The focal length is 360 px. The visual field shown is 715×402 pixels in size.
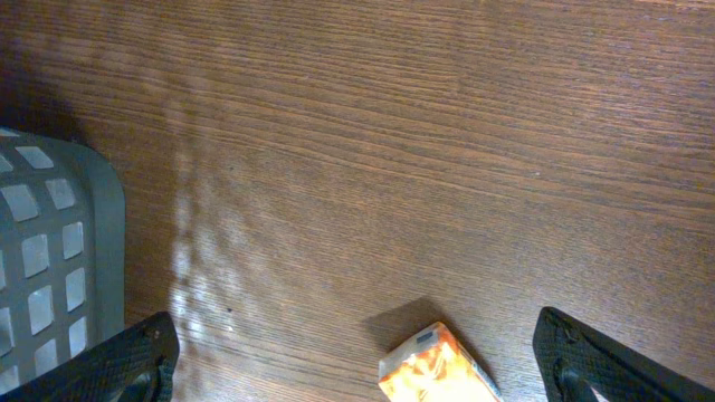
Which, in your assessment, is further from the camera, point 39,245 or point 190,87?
point 190,87

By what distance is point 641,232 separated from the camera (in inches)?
7.73

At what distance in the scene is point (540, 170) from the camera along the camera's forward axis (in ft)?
0.655

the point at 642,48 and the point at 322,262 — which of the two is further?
the point at 322,262

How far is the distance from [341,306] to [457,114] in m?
0.145

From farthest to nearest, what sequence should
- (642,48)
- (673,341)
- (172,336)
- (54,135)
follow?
(54,135), (673,341), (642,48), (172,336)

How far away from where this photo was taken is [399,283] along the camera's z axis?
0.234m

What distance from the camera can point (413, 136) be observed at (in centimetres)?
21.0

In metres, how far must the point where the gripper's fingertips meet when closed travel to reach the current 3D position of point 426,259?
0.138

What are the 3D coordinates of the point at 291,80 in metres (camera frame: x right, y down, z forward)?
(-0.040, -0.072, 0.217)

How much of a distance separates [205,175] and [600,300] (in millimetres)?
259

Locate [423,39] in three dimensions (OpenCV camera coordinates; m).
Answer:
(0.036, -0.088, 0.196)

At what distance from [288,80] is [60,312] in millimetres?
196

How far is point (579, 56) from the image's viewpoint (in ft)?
0.599

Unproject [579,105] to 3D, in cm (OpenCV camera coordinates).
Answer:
(11.6, -5.0, 18.8)

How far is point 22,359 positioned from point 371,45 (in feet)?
0.850

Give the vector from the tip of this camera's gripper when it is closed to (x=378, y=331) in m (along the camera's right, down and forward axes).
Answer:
(0.015, 0.054, 0.151)

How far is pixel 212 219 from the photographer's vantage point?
0.253 m

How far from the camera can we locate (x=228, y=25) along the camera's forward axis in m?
0.217

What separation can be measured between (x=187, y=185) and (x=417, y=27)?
0.592ft

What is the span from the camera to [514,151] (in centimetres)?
20.0

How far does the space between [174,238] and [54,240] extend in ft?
0.235

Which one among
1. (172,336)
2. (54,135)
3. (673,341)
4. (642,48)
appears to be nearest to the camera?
(172,336)

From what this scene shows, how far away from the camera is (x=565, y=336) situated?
80 millimetres

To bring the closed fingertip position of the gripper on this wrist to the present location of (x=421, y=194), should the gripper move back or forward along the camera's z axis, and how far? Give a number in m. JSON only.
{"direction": "forward", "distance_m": 0.122}

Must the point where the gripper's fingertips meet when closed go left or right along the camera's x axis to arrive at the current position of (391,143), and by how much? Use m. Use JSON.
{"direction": "right", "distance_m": 0.021}

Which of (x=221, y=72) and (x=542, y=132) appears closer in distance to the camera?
(x=542, y=132)
